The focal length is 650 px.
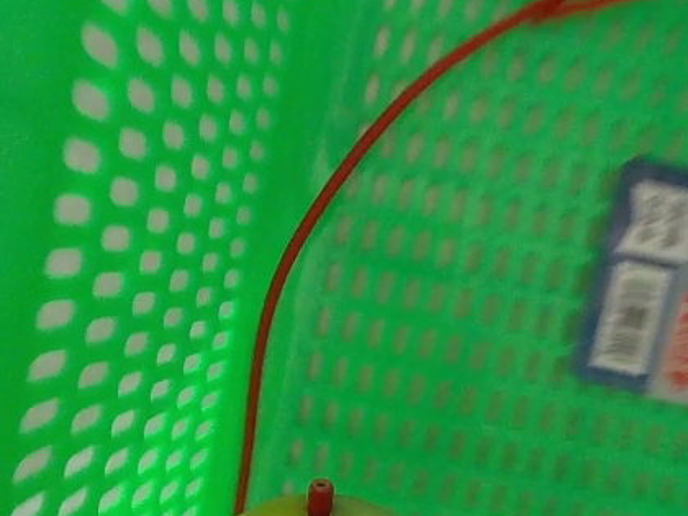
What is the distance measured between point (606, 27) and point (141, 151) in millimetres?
114

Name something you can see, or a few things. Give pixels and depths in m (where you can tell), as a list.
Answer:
- red cable [272, 298]
- label [667, 279]: 0.156 m

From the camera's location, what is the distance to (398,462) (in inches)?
6.40

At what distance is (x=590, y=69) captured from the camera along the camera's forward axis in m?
0.16

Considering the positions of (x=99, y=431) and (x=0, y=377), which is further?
(x=99, y=431)

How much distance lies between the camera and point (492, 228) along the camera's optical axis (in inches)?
6.25

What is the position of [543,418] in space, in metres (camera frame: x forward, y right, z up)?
(0.160, 0.050, -0.040)

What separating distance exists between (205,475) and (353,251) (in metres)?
0.07

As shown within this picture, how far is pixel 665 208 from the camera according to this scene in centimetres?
15.6

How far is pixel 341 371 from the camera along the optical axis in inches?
6.37

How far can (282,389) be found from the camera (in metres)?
0.16

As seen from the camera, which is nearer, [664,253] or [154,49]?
[154,49]

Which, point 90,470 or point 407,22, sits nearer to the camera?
point 90,470

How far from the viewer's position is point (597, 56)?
15.6 cm

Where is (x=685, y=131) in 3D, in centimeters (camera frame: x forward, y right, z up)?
(15.6, 8.0, 2.9)

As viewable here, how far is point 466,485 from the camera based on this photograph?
0.16 meters

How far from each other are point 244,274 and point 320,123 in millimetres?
41

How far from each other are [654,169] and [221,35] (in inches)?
4.10
